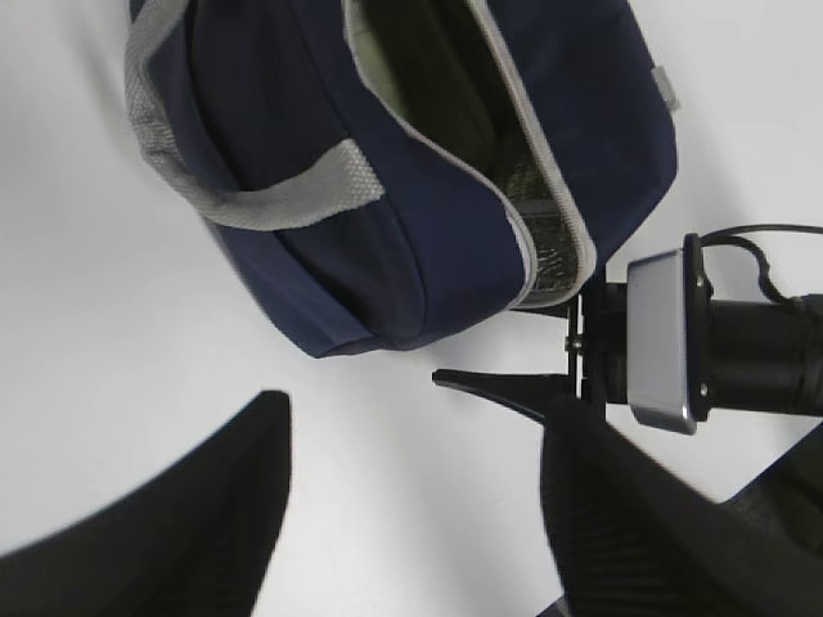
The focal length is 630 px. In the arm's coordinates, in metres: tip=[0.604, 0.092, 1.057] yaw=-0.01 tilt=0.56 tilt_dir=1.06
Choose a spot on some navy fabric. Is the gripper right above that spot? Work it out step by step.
Navy fabric: pixel (579, 50)
Spot straight below the gripper: (281, 389)
Offset right in the image ≈ 0.096 m
Offset up in the image ≈ 0.144 m
Image right, in the arm's axes = (cos(yaw), sin(yaw)) = (cos(-0.01), sin(-0.01)) = (1.000, -0.010)
Image up, in the arm's axes = (-sin(yaw), cos(yaw)) = (0.010, 1.000)
Move = offset right × image right + offset up × image up = 0.096 × (1.000, -0.010) + 0.144 × (0.010, 1.000) = (0.097, 0.143) m
New position = tip + move = (0.604, 0.092) + (0.097, 0.143) = (0.701, 0.235) m
Distance to move = √(0.097² + 0.143²) = 0.173 m
Lined up (within 0.02 m)? 0.173 ≥ 0.02, so no
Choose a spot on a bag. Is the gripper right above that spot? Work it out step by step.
Bag: pixel (409, 170)
Spot straight below the gripper: (281, 389)
Offset right in the image ≈ 0.011 m
Offset up in the image ≈ 0.073 m
Image right, in the arm's axes = (cos(yaw), sin(yaw)) = (cos(-0.01), sin(-0.01)) = (1.000, -0.010)
Image up, in the arm's axes = (-sin(yaw), cos(yaw)) = (0.010, 1.000)
Move = offset right × image right + offset up × image up = 0.011 × (1.000, -0.010) + 0.073 × (0.010, 1.000) = (0.012, 0.073) m
New position = tip + move = (0.604, 0.092) + (0.012, 0.073) = (0.616, 0.165) m
Distance to move = √(0.012² + 0.073²) = 0.074 m
Lined up (within 0.02 m)? 0.074 ≥ 0.02, so no
